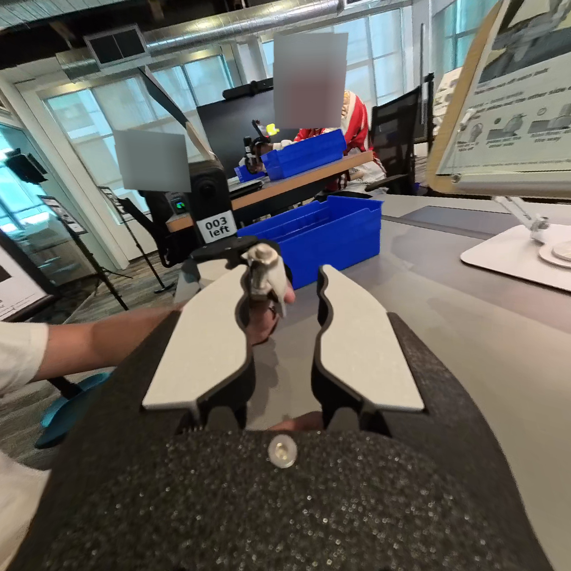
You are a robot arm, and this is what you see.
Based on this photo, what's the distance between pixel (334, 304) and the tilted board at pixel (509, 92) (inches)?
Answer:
Approximately 14.7 in.
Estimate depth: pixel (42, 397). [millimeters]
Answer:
Approximately 1678 mm.
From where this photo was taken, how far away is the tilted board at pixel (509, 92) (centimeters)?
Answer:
Approximately 27.4 cm.
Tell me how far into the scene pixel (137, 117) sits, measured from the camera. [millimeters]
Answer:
Approximately 4100 mm.
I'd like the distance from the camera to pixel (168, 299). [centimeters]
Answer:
Approximately 263.0 cm.
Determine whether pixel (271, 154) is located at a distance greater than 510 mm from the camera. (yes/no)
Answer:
Yes.
